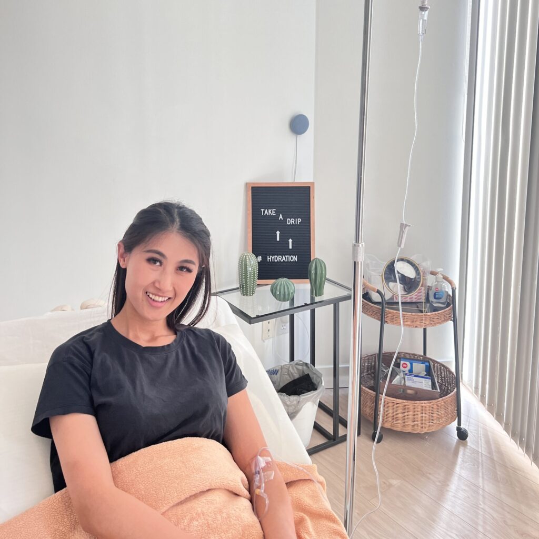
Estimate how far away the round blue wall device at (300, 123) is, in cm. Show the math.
Edges: (299, 113), (299, 135)
Actual size: about 8.9 cm
Size in the image = 135 - 113 = 22 px
Focal length: about 520 px
Depth = focal length * actual size / size in the image = 520 * 8.9 / 22 = 210.4 cm
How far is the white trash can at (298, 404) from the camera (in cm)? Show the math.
Edges: (270, 368), (308, 446)
Actual size: about 32.6 cm
Size in the image = sqrt((308 - 270)^2 + (446 - 368)^2) = 87 px
Depth = focal length * actual size / size in the image = 520 * 32.6 / 87 = 194.9 cm
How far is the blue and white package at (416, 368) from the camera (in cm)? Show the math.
Edges: (399, 365), (429, 369)
Actual size: about 13.1 cm
Size in the image = sqrt((429 - 399)^2 + (369 - 365)^2) = 30 px
Depth = focal length * actual size / size in the image = 520 * 13.1 / 30 = 227.1 cm
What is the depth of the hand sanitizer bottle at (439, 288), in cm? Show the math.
Edges: (439, 271), (439, 309)
Actual size: about 15.2 cm
Size in the image = 309 - 271 = 38 px
Depth = focal length * actual size / size in the image = 520 * 15.2 / 38 = 208.0 cm
